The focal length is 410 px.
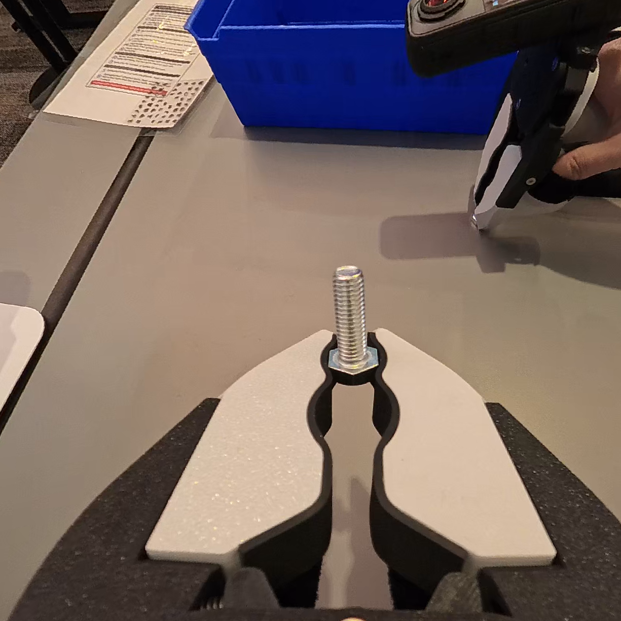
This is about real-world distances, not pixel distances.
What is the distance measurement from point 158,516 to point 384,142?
1.412 ft

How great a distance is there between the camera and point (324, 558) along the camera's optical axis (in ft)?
0.822

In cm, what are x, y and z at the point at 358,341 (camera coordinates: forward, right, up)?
(10.4, 1.3, -0.9)

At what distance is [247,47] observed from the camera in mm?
402

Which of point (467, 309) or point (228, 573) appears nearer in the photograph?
point (228, 573)

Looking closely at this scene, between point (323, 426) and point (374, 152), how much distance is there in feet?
1.251

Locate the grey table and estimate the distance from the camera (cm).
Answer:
(239, 242), 40.8 cm

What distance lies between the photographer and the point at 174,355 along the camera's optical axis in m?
0.359

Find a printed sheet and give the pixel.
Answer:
[139, 68]

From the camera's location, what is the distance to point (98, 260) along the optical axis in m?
0.436

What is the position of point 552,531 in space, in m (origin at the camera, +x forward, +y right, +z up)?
(0.059, 0.040, -0.037)

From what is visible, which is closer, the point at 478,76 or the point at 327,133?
the point at 478,76

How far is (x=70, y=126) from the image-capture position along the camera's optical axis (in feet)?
1.842

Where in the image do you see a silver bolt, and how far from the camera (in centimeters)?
(349, 310), 9.9 centimeters

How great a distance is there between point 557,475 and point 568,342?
26.3cm

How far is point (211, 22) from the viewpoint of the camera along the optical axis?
440mm

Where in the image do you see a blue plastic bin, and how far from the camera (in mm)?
(360, 31), 357 mm

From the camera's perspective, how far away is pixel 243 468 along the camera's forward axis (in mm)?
76

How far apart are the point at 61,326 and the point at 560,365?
428 mm

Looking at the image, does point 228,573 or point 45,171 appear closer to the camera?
point 228,573

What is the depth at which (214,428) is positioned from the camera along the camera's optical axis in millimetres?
87
